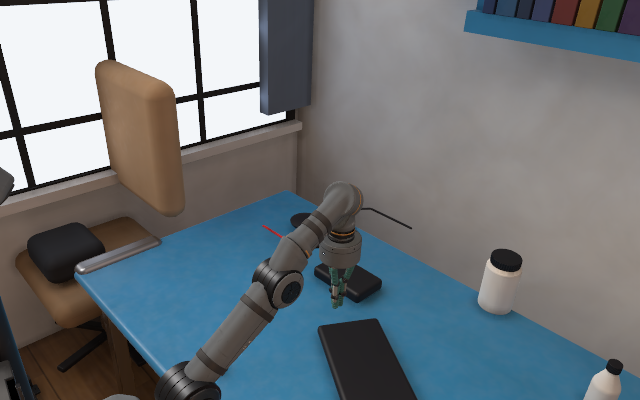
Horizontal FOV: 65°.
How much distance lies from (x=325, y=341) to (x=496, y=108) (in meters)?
1.37

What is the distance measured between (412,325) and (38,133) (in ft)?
5.86

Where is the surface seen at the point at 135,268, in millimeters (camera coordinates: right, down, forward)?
(-734, 272, 1980)

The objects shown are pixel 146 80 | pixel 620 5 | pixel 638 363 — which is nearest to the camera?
pixel 620 5

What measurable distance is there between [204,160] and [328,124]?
0.80m

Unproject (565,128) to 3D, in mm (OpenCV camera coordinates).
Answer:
(1039, -302, 2106)

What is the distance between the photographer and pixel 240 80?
285.7 cm

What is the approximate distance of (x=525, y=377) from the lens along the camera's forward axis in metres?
1.57

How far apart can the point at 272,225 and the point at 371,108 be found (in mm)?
977

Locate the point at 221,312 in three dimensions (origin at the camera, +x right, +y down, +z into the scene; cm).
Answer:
(-35.1, 40.1, 177.5)

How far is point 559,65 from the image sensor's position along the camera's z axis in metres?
2.05

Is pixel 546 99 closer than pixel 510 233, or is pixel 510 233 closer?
pixel 546 99

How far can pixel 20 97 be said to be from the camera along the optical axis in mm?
2094

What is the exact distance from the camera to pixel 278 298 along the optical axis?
1.03 meters

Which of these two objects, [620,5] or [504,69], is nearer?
[620,5]

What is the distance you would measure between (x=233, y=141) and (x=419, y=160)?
105.7 cm

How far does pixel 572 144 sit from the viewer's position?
2.10m

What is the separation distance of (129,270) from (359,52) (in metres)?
1.68

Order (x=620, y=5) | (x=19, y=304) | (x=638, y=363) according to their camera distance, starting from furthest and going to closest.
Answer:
(x=19, y=304) > (x=638, y=363) > (x=620, y=5)

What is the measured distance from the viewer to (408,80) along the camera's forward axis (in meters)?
2.60

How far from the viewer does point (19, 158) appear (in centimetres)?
217.8

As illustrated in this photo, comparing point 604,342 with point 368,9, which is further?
point 368,9

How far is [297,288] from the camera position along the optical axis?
3.474 ft
